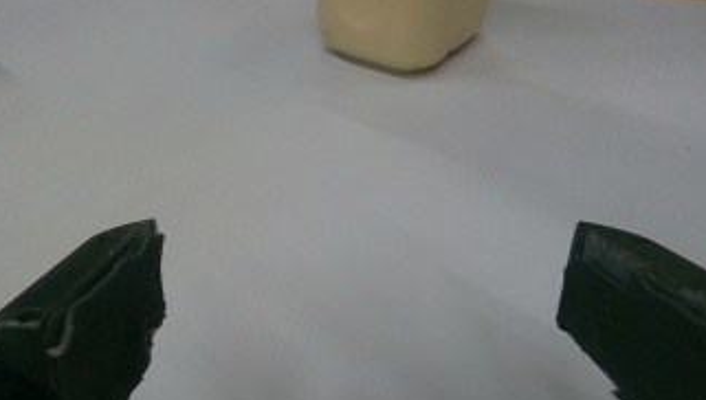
Prompt: What's the range from the camera to pixel (x=216, y=115)? Answer in a sentence.
Response: From where the picture was taken, pixel (x=216, y=115) is about 25.6 centimetres away.

Prompt: What's the range from the camera to pixel (x=84, y=398)? Answer in a sentence.
Response: From where the picture was taken, pixel (x=84, y=398) is about 6.1 centimetres away.

Prompt: What's the range from the camera to pixel (x=331, y=86)? Answer in a sentence.
Response: From where the picture was taken, pixel (x=331, y=86) is about 27.4 centimetres away.

Prompt: What's the range from the camera to pixel (x=273, y=174)? Answer in a sentence.
Response: From where the picture was taken, pixel (x=273, y=174) is about 21.8 centimetres away.

Prompt: What's the range from the camera to pixel (x=685, y=113)? Answer in a sentence.
Response: From where the picture was taken, pixel (x=685, y=113) is about 23.9 centimetres away.

Prompt: What's the range from the camera to pixel (x=3, y=267)? Answer in a sentence.
Response: From where the picture was taken, pixel (x=3, y=267) is about 18.2 centimetres away.

Prompt: camera to pixel (x=89, y=128) distance pls
Answer in a sentence.
Response: In camera coordinates, pixel (x=89, y=128) has a depth of 25.4 centimetres.

Prompt: If you measured straight from pixel (x=331, y=86) to pixel (x=685, y=113) with a ruler, what would you get? Answer in a sentence.
Response: Pixel (x=331, y=86) and pixel (x=685, y=113) are 17.3 centimetres apart.

